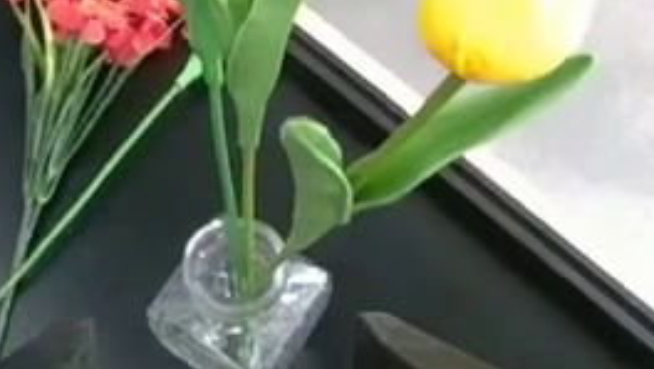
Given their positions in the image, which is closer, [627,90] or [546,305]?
[546,305]

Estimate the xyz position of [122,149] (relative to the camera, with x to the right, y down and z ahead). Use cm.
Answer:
(-13.3, -2.3, 50.7)

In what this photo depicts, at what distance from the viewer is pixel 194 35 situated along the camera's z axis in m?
0.288

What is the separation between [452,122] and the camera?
230mm

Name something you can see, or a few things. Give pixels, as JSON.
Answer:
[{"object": "clear vase", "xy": [241, 320]}]

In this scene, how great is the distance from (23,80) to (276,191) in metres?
0.197

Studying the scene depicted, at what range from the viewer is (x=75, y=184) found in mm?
498

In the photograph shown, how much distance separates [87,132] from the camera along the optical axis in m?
0.517

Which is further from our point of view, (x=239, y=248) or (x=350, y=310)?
(x=350, y=310)

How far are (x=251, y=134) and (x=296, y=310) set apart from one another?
103mm

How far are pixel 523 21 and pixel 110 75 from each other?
0.406 m

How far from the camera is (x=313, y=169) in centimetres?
22.4

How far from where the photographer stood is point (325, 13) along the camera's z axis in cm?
168.4

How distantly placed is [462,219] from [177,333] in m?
0.211

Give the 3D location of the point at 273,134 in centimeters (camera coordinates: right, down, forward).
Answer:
(-3.7, -3.2, 52.9)

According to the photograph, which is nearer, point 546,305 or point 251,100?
point 251,100

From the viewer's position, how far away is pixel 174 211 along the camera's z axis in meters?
0.494

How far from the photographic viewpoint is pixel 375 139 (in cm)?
52.5
